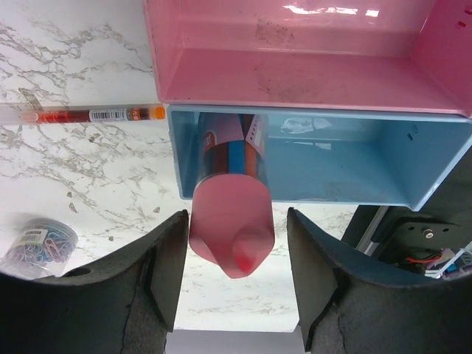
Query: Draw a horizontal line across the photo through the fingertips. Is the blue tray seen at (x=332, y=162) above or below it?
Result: above
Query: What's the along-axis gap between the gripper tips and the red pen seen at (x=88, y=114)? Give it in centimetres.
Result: approx. 10.2 centimetres
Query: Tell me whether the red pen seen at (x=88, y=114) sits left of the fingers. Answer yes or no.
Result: yes
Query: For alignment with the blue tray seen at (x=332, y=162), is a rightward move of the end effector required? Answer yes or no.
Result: yes
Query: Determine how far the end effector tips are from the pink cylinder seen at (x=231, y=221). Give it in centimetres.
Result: approx. 2.2 centimetres
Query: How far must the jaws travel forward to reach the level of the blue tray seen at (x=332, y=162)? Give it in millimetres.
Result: approx. 76 millimetres
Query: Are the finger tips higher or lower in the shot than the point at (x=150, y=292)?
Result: higher
